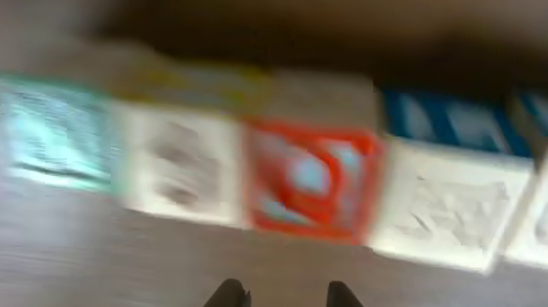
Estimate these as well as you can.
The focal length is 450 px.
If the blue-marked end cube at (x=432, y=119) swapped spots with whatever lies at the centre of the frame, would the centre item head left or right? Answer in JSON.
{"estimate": "right"}

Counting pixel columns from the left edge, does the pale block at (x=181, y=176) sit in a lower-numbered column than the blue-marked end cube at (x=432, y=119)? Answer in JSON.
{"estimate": "yes"}

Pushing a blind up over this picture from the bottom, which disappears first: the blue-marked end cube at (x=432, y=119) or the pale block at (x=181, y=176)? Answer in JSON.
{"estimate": "the pale block"}

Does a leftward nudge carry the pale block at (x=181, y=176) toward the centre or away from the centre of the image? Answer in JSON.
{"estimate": "away from the centre"}

